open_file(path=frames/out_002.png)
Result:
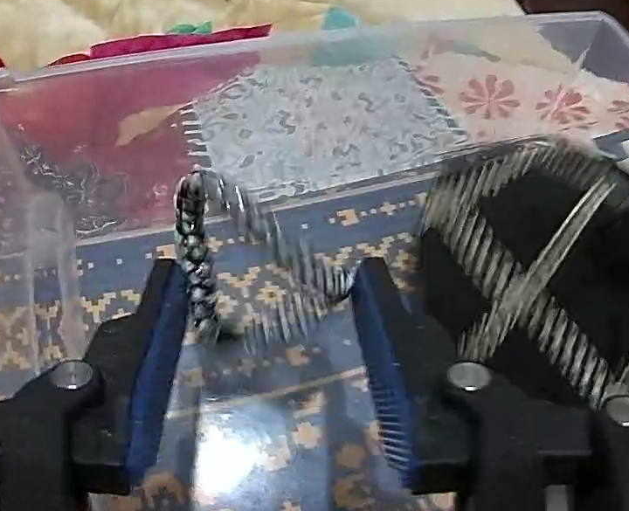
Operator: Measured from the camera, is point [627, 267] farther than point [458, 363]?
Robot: Yes.
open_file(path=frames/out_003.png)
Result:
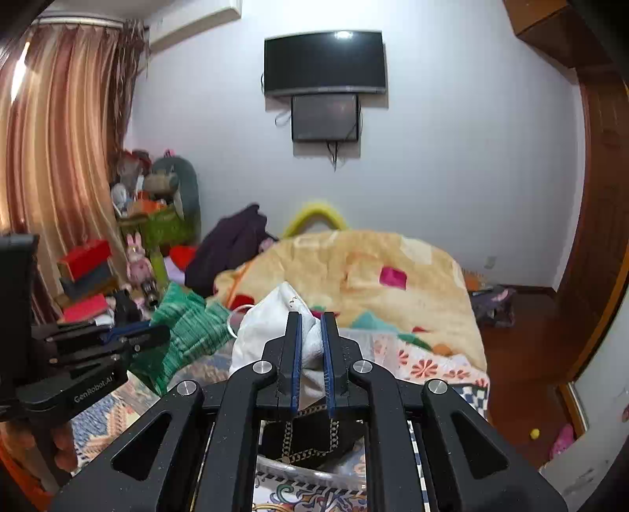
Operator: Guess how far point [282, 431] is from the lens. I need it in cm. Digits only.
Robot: 18.5
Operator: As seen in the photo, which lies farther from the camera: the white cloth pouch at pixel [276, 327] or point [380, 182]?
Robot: point [380, 182]
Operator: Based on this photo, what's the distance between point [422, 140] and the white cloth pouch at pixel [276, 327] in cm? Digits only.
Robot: 149.6
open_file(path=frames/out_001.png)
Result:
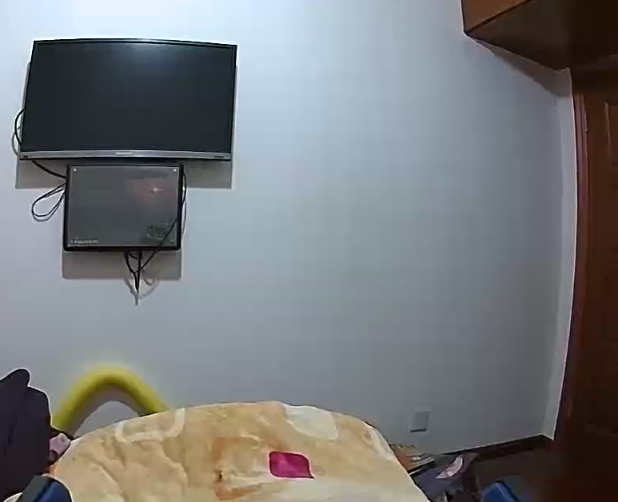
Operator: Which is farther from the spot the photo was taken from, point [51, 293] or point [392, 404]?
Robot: point [392, 404]
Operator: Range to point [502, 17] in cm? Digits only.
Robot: 189.1
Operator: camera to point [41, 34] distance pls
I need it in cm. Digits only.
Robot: 148.9
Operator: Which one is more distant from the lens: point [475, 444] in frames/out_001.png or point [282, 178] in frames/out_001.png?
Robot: point [475, 444] in frames/out_001.png
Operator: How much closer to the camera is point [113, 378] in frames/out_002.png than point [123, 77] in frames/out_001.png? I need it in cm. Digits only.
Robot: 144.8
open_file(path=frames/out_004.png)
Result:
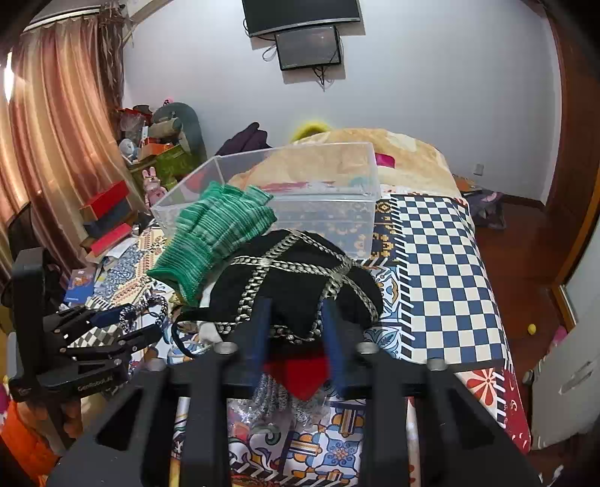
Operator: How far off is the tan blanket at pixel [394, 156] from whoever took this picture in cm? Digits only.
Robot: 70.0
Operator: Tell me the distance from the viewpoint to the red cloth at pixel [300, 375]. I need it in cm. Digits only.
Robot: 11.9
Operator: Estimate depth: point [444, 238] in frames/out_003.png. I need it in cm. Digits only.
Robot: 143.3
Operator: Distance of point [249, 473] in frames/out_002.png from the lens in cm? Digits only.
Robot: 16.2
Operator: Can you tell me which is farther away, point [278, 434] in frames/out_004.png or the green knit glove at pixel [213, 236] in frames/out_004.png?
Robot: green knit glove at pixel [213, 236] in frames/out_004.png
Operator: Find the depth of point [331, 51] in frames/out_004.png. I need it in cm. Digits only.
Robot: 102.1
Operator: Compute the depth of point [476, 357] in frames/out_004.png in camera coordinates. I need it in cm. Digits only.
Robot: 12.2
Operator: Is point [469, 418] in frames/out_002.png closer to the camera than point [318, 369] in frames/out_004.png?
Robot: Yes.
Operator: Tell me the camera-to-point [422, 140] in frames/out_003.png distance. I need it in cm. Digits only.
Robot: 121.1
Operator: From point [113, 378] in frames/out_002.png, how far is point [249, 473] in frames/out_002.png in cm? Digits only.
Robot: 9.3
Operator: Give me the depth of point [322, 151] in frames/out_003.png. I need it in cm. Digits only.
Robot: 138.0
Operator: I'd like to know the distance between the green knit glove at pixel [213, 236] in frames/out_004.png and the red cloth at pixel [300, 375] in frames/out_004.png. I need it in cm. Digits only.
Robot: 11.6
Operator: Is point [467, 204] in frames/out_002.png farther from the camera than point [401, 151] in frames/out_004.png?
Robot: No.
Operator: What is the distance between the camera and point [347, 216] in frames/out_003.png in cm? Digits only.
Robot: 152.6
